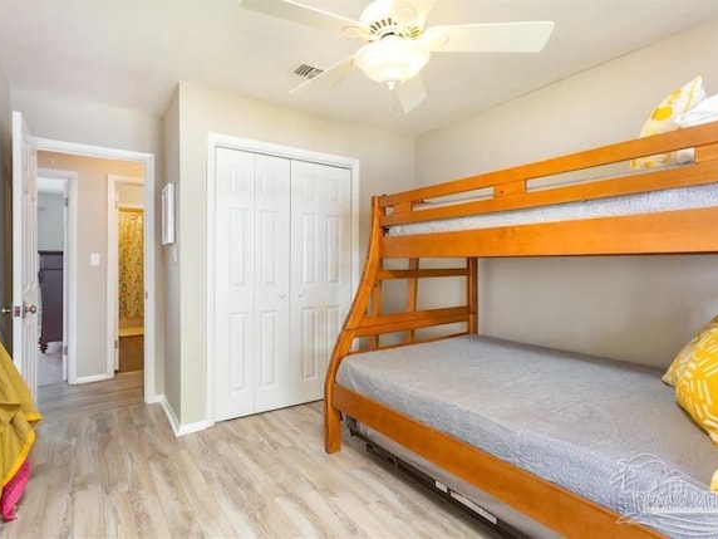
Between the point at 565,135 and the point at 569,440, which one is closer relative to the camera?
the point at 569,440

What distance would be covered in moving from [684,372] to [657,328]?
87cm

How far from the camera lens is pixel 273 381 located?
119 inches

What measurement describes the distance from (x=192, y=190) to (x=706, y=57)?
9.86 feet

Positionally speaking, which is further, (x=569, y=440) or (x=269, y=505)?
(x=269, y=505)

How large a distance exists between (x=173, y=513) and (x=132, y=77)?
2.53 m

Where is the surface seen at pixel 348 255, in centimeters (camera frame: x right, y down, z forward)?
(-10, -12, 342)

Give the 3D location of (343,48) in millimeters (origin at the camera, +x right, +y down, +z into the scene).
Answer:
(-90, -1229, 2172)

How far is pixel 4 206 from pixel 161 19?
1642mm

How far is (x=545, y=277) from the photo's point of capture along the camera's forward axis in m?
2.76

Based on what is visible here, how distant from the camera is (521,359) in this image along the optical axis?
2207 mm

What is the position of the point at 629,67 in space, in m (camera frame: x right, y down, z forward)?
(1.58, -1.18, 2.32)

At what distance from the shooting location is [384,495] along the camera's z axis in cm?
192

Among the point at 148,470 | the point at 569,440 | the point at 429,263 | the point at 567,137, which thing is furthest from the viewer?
the point at 429,263

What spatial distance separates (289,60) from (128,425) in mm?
2654

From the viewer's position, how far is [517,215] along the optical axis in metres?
1.70

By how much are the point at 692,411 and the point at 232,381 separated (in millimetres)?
2551

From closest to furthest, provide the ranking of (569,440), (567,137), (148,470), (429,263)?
(569,440), (148,470), (567,137), (429,263)

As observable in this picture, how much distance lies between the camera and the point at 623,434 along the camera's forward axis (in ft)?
4.12

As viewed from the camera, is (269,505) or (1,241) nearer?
(269,505)

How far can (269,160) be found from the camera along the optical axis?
9.75ft

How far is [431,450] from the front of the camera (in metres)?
1.62

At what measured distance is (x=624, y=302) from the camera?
7.74 feet
